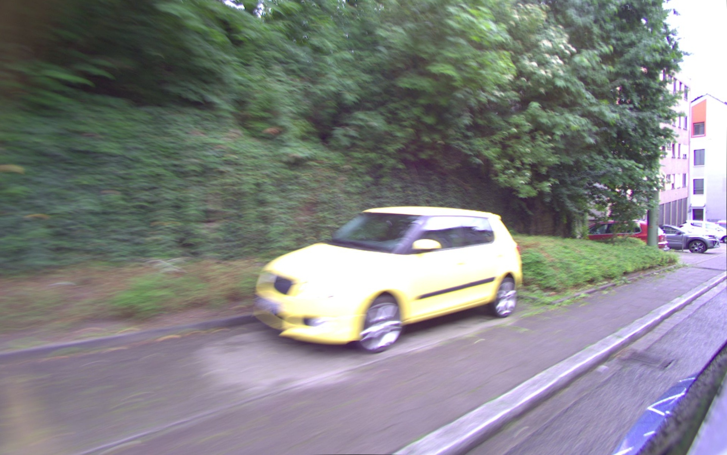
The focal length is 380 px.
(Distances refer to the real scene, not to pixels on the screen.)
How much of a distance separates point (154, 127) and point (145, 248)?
1668 millimetres

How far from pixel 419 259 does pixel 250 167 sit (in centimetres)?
334

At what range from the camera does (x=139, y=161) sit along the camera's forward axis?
5168 mm

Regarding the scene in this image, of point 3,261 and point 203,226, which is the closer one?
point 3,261

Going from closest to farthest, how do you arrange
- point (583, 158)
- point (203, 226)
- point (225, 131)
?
point (203, 226) < point (225, 131) < point (583, 158)

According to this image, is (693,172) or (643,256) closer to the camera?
(643,256)

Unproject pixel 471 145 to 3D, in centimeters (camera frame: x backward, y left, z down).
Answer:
(-852, -257, -170)

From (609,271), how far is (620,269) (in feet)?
1.62

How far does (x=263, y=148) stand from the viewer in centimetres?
633

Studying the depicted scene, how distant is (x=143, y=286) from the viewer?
4359 mm

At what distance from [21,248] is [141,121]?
2.14m

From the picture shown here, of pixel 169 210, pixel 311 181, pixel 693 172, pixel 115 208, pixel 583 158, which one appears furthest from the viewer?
pixel 693 172

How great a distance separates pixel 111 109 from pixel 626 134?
12070mm

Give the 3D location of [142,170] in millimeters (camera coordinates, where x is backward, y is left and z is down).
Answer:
(-5172, 2979, -703)

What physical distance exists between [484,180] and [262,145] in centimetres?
650

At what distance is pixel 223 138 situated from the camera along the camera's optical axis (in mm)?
6026

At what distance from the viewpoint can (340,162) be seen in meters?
7.23

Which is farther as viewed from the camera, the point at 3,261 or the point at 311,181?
the point at 311,181

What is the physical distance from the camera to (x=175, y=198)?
544 centimetres

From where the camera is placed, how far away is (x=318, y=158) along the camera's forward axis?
700 cm

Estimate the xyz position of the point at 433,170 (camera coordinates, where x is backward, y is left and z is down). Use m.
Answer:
(-9.33, -1.86, -1.26)

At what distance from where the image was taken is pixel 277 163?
6.39 m

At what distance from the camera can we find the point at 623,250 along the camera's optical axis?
9.67m
